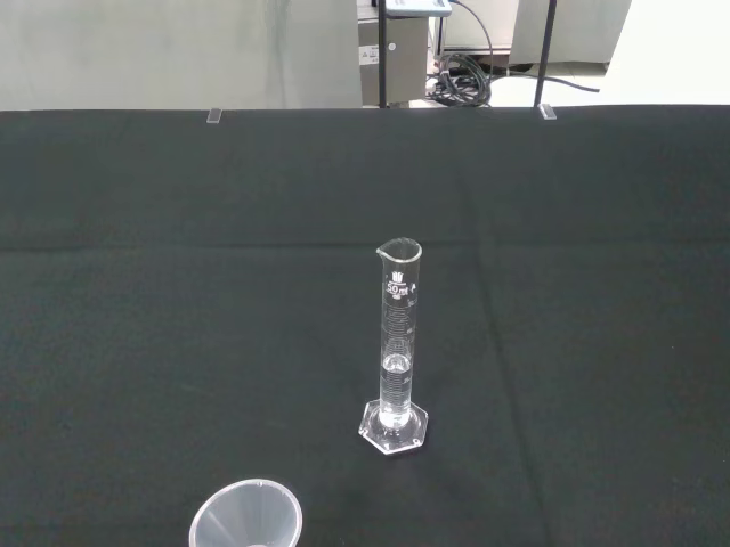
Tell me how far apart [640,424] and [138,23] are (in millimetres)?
1552

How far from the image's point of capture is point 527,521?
1.767 ft

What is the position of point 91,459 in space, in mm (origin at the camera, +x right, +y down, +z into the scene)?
(-227, 153, 578)

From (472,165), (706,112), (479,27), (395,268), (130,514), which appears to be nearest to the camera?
(395,268)

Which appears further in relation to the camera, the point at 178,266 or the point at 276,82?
the point at 276,82

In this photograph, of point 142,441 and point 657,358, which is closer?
point 142,441

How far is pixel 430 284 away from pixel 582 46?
1.73m

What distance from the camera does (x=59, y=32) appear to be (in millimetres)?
1655

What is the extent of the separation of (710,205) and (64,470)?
0.77 meters

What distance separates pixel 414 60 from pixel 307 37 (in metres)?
0.47

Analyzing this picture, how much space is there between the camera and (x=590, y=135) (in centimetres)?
99.6

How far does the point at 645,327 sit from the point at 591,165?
306mm

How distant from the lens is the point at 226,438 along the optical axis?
0.59 metres

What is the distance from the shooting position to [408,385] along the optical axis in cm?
56.2

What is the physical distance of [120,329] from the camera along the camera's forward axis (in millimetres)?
692

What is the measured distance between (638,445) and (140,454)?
416 millimetres

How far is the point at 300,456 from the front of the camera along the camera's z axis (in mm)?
581

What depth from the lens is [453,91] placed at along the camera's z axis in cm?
259.6

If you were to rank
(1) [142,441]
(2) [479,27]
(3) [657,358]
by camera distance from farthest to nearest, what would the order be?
(2) [479,27]
(3) [657,358]
(1) [142,441]

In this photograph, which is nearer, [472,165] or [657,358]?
[657,358]

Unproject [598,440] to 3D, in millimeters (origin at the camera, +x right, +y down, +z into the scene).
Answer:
(195, 141, 595)

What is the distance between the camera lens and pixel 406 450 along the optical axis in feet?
1.92

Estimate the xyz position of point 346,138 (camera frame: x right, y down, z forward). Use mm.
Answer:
(-31, -193, 984)
